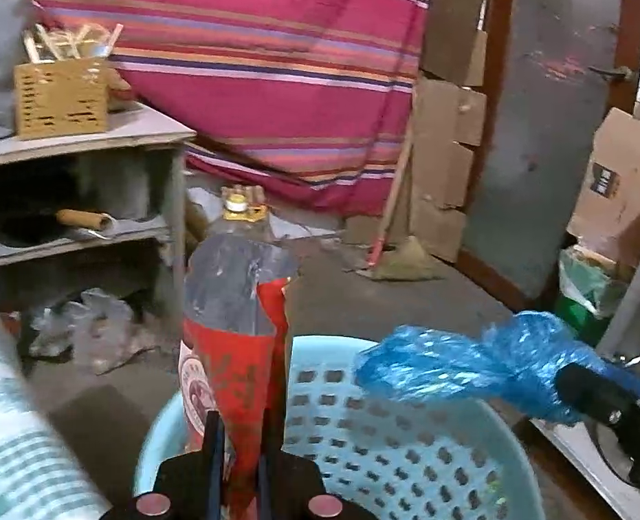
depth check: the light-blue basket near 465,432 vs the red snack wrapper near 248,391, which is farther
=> the light-blue basket
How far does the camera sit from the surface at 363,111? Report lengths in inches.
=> around 53.4 inches
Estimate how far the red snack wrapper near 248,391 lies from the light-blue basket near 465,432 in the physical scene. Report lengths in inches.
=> around 9.6 inches
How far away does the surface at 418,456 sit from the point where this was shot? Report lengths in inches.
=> around 12.6 inches
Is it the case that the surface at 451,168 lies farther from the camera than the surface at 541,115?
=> yes
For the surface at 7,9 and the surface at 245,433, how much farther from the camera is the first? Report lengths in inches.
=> around 14.2 inches
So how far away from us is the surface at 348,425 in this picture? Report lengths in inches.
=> around 13.4 inches
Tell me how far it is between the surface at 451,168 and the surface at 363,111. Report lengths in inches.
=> around 18.0 inches
